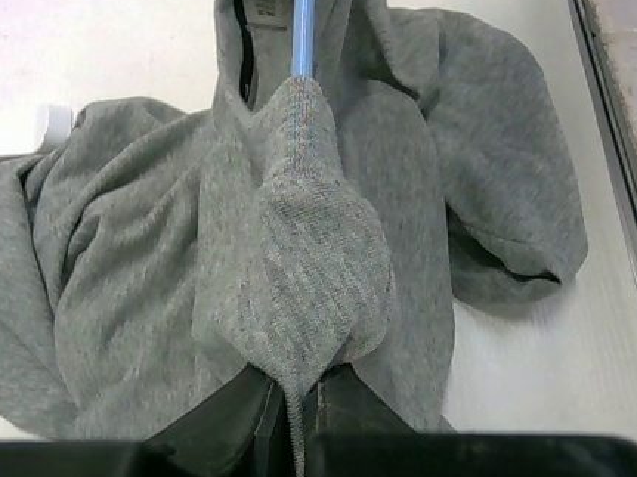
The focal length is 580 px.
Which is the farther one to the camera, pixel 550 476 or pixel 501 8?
pixel 501 8

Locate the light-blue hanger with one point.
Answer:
(305,6)

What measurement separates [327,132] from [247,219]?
0.102 ft

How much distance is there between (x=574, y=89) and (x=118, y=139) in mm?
270

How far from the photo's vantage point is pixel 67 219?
28.2 cm

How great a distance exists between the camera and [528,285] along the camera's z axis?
273 millimetres

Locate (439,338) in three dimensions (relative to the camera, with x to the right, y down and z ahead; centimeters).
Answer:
(5.5, 4.6, 25.9)

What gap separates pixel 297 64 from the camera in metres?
0.155

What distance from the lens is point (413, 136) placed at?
0.293m

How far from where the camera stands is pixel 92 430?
248 mm

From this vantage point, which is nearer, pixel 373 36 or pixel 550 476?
pixel 550 476

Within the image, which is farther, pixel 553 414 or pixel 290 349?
pixel 553 414

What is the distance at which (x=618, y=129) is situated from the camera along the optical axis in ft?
1.125

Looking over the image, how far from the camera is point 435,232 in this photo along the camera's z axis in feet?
0.892

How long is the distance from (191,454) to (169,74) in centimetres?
33.1

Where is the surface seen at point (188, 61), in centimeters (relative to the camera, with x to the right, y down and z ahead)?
(-8.2, -11.1, 37.0)

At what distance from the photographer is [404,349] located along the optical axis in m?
0.248

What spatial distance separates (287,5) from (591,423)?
9.47 inches

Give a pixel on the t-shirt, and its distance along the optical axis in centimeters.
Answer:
(290, 244), 12.7 centimeters
